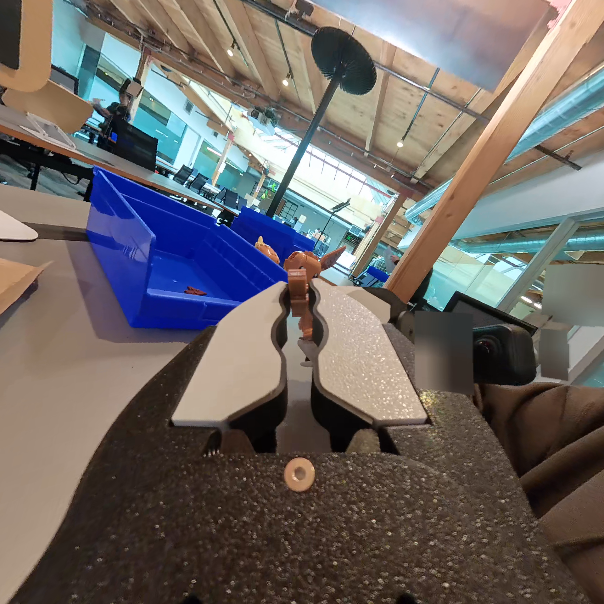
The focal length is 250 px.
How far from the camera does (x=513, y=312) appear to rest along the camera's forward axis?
371.4 centimetres

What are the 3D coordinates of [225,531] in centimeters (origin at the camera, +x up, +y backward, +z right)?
(-3.8, -4.2, -1.3)

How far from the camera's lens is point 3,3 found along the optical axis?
28.3cm

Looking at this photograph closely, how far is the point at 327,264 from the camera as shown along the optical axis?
542mm

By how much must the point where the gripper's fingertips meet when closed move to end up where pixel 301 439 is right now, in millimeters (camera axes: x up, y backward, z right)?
(-141, -99, 0)

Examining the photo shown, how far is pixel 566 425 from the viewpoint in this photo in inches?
12.24

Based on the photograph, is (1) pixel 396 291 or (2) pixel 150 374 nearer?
(2) pixel 150 374

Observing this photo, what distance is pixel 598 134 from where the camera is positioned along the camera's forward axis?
2.63 metres

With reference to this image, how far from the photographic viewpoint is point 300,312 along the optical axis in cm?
13.6

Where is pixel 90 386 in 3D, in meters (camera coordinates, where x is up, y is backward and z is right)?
(-0.061, -0.184, -0.153)

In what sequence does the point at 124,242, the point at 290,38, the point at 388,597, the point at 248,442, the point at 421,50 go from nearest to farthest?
the point at 388,597 < the point at 248,442 < the point at 124,242 < the point at 421,50 < the point at 290,38

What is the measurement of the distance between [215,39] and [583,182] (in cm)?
621.6

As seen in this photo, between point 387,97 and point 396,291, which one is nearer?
point 396,291

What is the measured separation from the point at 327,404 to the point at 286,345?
345mm

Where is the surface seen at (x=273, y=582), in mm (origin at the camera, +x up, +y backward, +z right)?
(-42, -38, -4)

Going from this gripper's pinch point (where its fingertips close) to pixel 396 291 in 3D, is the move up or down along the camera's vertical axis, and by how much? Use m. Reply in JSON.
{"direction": "up", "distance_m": 0.062}

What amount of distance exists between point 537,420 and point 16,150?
2163mm

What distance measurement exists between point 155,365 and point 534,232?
4.83 m

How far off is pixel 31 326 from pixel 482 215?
217.11 inches

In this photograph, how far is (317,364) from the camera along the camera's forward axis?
7.9 centimetres

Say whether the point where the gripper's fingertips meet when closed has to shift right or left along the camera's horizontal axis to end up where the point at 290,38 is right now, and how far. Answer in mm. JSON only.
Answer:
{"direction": "left", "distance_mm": 176}

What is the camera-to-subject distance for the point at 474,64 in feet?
5.40

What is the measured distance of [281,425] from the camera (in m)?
0.25

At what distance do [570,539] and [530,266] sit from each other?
3218 mm

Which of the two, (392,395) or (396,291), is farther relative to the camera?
(396,291)

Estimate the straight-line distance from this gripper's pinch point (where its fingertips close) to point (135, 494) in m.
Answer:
0.11

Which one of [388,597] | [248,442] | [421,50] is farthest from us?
[421,50]
